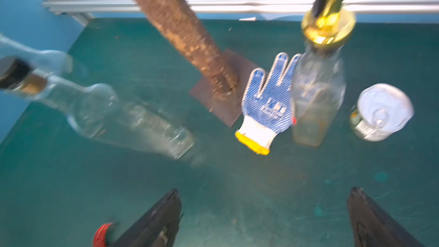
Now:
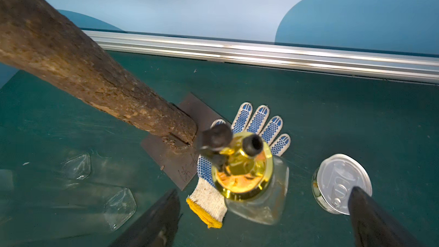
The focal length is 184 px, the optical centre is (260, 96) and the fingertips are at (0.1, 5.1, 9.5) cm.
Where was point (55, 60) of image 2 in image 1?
out of view
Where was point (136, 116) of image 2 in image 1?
[197, 50]
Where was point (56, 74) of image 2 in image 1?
out of view
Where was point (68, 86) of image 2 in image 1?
[154, 8]
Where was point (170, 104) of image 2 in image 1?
[218, 48]
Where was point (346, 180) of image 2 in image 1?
[387, 106]
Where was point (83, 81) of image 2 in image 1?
[166, 3]
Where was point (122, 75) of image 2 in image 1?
[188, 7]
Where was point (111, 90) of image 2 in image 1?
[183, 17]
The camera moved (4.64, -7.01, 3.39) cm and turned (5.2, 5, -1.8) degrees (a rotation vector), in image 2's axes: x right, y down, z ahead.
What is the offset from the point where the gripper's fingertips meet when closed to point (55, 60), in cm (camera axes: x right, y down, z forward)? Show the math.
In image 1: out of view, so can't triangulate
Estimated depth ≈ 15.0 cm
Right of the camera ≈ -16.8 cm
Down from the camera ≈ -2.7 cm
Offset = (right, down, depth) - fingertips = (-16.8, -2.7, 15.0) - (0.1, 5.1, 9.5) = (-16.9, -7.8, 5.5) cm
Between the fingers? no
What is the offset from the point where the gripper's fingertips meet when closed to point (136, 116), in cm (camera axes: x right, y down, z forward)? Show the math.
In image 1: (197, 50)
Lens distortion: small, but non-square pixels can throw off triangulation
Estimated depth ≈ 24.4 cm
Right of the camera = (x - centre x) * depth / focal length = (136 - 260) * 24.4 / 184 = -16.4 cm
Down from the camera = (y - centre y) * depth / focal length = (116 - 96) * 24.4 / 184 = 2.7 cm
Offset = (right, down, depth) - fingertips = (-16.4, 2.7, 24.4) - (0.1, 5.1, 9.5) = (-16.5, -2.4, 14.9) cm
Between the fingers? no
